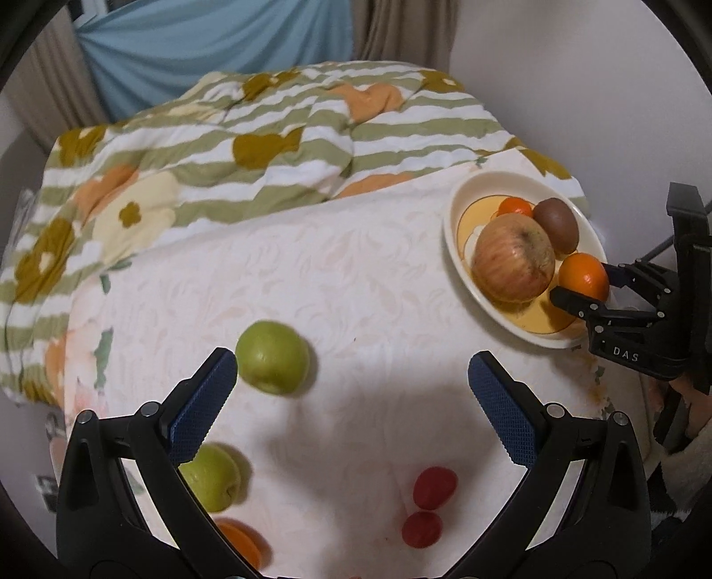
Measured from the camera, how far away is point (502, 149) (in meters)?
0.589

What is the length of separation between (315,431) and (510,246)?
0.633 ft

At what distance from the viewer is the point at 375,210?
27.0cm

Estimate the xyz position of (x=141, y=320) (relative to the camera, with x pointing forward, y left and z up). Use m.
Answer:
(0.211, 0.213, -0.047)

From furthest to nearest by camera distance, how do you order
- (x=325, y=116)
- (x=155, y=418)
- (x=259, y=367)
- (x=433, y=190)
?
(x=325, y=116) > (x=433, y=190) > (x=259, y=367) > (x=155, y=418)

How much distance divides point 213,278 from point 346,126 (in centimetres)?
55.2

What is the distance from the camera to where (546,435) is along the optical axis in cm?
5.3

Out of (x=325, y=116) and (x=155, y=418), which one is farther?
(x=325, y=116)

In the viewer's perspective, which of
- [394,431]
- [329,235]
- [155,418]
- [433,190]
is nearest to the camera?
[155,418]

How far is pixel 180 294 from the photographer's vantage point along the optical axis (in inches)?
8.86

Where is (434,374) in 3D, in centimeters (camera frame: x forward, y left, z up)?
(19.4, -6.2, -7.8)

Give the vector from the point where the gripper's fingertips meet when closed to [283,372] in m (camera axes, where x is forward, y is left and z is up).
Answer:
(0.026, 0.043, -0.026)

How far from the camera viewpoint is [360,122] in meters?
0.662

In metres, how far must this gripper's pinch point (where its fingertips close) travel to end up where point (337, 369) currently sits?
0.078

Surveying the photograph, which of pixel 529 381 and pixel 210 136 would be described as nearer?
pixel 529 381

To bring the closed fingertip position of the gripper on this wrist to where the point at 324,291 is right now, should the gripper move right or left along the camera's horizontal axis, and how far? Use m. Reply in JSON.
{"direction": "left", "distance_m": 0.025}

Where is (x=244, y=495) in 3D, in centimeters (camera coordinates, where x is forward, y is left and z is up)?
(14.5, 8.4, -17.0)

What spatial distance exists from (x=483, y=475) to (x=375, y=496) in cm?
8.5

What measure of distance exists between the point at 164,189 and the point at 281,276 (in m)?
0.514

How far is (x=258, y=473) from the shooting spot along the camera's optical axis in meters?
0.155

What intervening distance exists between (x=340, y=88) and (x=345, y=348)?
774 mm

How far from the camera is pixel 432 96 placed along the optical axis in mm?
727

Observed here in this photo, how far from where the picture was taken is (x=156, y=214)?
0.507m

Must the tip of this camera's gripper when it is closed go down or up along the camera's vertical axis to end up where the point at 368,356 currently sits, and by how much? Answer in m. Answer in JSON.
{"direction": "down", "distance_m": 0.029}

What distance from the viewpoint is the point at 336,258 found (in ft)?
0.797

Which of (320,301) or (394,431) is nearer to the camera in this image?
(394,431)

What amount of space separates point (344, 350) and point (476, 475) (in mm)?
150
